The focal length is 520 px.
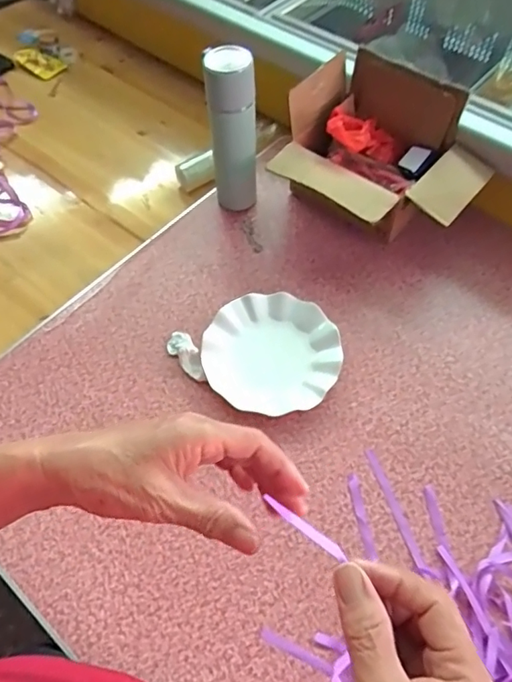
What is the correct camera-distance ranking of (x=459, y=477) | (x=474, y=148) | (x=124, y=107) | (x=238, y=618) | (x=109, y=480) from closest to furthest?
(x=109, y=480), (x=238, y=618), (x=459, y=477), (x=474, y=148), (x=124, y=107)

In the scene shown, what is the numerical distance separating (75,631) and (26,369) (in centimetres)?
34.3

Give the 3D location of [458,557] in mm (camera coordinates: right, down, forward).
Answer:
(227, 243, 582)

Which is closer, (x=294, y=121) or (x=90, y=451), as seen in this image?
(x=90, y=451)

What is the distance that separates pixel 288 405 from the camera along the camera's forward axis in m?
0.67

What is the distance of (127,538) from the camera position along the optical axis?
0.60 metres

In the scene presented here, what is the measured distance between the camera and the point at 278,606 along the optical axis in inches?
21.96

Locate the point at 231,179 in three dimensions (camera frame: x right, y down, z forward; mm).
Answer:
(-37, -247, 794)

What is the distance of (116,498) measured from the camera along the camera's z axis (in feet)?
0.96

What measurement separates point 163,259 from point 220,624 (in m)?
0.51

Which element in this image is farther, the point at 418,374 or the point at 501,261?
the point at 501,261

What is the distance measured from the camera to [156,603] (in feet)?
1.84

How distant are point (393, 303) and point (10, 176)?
73.5cm

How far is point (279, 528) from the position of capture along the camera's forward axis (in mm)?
600

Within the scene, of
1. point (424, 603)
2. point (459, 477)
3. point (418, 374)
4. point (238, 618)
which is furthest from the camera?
point (418, 374)

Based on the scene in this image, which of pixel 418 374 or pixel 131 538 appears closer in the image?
pixel 131 538

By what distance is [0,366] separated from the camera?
71.8cm

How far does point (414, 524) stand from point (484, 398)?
19.6cm

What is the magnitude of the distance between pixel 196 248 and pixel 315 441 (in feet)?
1.20

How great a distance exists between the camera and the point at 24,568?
22.74 inches

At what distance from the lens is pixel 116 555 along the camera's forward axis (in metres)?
0.59

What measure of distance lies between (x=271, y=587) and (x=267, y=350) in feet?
0.97

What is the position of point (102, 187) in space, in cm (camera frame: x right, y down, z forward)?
(-29.2, -29.2, 98.4)
